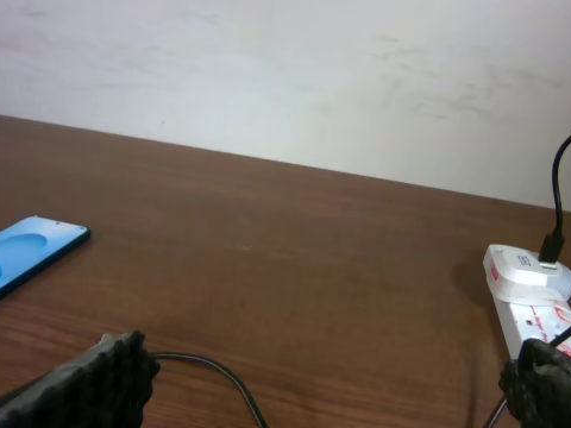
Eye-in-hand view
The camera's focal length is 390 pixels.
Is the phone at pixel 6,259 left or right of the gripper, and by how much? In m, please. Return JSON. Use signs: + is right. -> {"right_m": -0.296}
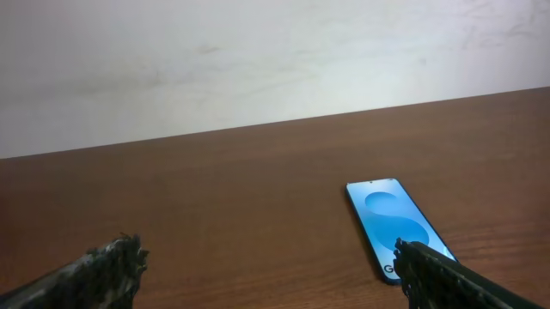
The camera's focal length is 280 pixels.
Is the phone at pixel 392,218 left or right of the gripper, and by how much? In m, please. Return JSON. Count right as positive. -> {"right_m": 0.140}
